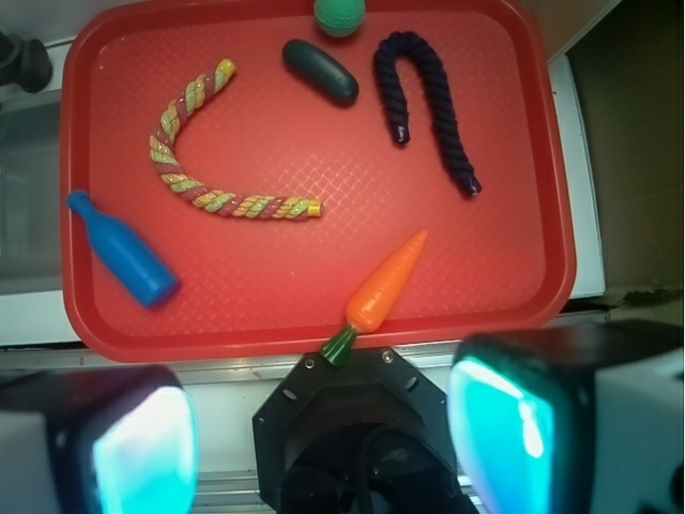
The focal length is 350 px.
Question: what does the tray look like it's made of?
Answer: It looks like it's made of molded plastic.

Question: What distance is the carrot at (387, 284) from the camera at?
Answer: The carrot at (387, 284) sits about 27.3 cm away.

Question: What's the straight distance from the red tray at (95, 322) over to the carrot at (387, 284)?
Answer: They're about 23.6 cm apart.

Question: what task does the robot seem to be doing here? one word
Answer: Picking

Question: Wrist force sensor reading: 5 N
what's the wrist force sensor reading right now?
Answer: The wrist force sensor reads 5 N.

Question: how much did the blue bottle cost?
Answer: Can't tell from the photo.

